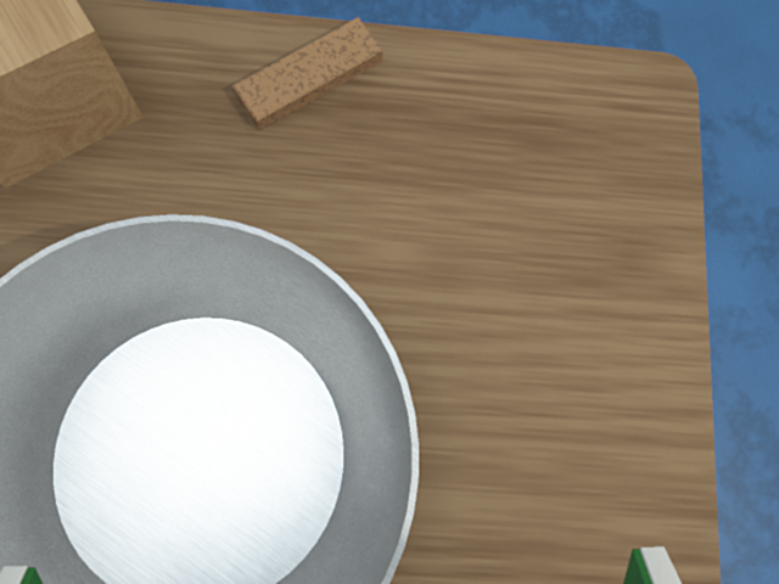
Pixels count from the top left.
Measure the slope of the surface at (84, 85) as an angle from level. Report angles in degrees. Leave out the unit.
90
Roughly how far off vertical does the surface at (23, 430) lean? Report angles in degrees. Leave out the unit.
32
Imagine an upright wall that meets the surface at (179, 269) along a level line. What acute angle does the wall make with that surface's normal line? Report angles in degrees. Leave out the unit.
67
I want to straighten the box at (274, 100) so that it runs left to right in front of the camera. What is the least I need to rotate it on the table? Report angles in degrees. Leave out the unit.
34
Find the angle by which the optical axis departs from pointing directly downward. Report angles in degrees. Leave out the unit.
14
